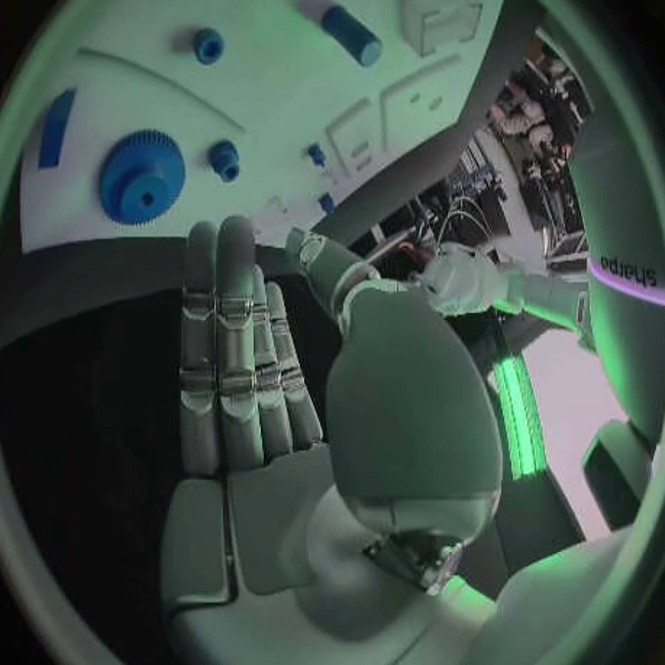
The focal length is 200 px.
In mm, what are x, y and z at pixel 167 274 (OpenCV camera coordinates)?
(-202, -58, 183)

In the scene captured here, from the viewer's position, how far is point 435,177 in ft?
1.592

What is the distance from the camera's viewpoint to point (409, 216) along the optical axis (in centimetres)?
142.6

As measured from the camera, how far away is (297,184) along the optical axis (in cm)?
21.5

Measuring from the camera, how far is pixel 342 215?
1.280ft

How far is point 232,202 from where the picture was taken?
0.170m

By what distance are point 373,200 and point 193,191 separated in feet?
1.281

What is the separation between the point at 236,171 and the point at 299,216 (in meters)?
0.177

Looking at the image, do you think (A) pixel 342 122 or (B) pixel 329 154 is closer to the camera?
(A) pixel 342 122

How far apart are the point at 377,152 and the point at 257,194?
0.588ft

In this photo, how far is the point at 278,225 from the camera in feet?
0.896

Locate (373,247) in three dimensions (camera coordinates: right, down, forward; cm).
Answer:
(35.8, -60.3, 162.8)

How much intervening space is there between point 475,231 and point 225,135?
1.560 m

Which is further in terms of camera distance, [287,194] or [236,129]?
[287,194]

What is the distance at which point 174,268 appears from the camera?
18.5cm

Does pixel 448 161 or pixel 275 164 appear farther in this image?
pixel 448 161

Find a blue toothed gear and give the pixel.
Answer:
(141, 177)

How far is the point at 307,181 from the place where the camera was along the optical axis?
22.2 cm
